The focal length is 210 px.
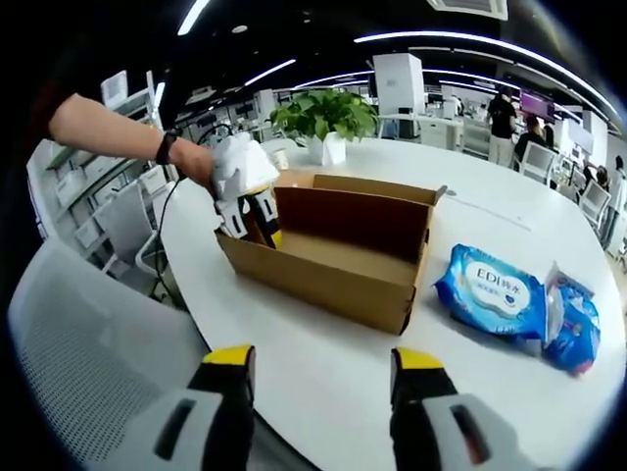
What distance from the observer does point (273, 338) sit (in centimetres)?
23.6

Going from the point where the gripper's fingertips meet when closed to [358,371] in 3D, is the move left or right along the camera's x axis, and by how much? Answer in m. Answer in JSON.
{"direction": "right", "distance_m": 0.026}

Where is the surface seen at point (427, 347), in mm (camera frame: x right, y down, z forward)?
(119, 108, 195)

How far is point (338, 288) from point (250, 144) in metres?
0.19

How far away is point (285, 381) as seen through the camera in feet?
0.63

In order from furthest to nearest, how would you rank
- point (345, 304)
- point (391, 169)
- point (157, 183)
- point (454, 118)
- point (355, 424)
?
point (454, 118) → point (157, 183) → point (391, 169) → point (345, 304) → point (355, 424)

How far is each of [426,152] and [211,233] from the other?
0.91 metres

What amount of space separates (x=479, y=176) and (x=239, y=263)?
2.574 feet

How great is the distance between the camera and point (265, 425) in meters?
0.15

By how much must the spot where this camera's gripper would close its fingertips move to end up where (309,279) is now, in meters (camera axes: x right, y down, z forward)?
(-0.027, -0.025, 0.104)

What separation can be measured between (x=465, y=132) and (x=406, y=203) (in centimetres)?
300.9

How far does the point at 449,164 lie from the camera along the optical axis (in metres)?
0.64

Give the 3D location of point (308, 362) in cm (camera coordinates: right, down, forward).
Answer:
(-1.6, 12.2, 20.7)

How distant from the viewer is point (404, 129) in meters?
3.36

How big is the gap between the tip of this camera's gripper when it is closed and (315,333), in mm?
117

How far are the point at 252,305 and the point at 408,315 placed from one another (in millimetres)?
209

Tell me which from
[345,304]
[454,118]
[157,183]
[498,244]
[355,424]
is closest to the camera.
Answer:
[355,424]

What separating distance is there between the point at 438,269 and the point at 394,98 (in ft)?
18.12

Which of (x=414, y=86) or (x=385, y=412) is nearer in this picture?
(x=385, y=412)

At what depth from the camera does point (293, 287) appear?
0.874ft

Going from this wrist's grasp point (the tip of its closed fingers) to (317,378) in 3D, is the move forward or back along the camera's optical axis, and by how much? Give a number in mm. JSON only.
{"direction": "forward", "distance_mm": 64}

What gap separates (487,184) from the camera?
486mm

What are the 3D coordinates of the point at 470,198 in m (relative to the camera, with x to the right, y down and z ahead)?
(0.387, -0.141, 0.427)

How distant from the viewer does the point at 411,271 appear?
0.28 meters

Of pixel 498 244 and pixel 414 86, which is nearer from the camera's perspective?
pixel 498 244

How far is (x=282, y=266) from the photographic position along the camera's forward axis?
0.24m

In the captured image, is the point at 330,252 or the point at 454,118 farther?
the point at 454,118
